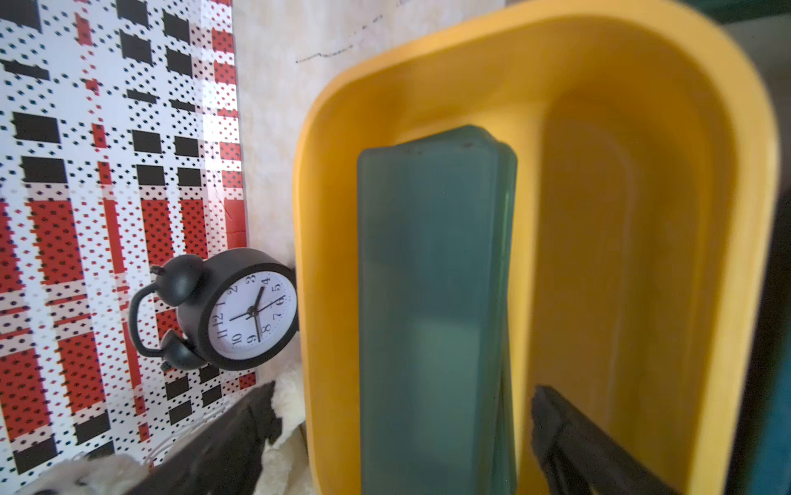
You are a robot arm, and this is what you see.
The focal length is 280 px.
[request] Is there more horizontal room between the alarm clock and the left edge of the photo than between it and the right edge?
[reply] No.
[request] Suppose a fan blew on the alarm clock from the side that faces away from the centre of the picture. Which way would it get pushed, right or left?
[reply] Right.
